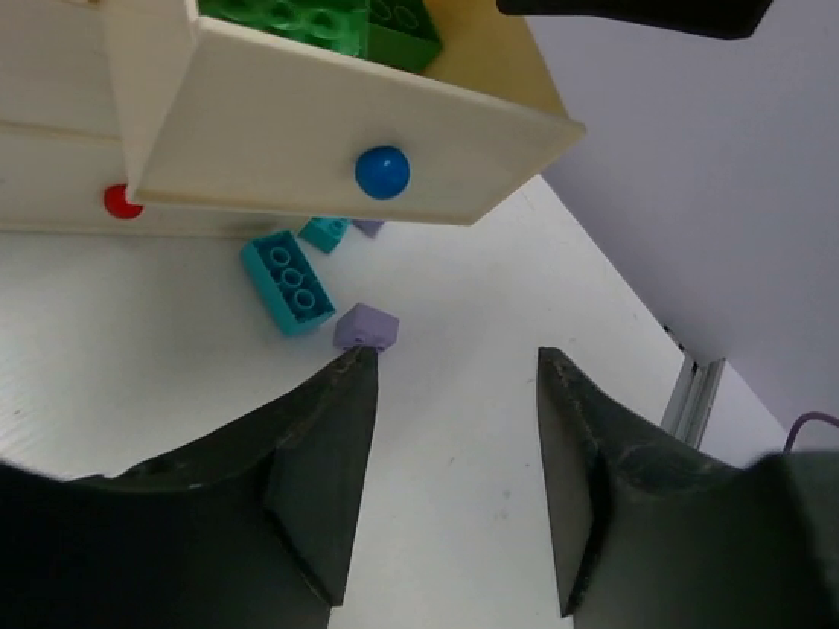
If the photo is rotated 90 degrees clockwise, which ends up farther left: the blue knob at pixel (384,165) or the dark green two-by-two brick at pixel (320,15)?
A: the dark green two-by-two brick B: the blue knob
B
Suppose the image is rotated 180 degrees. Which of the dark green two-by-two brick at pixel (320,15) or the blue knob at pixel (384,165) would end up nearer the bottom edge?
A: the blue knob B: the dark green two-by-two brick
B
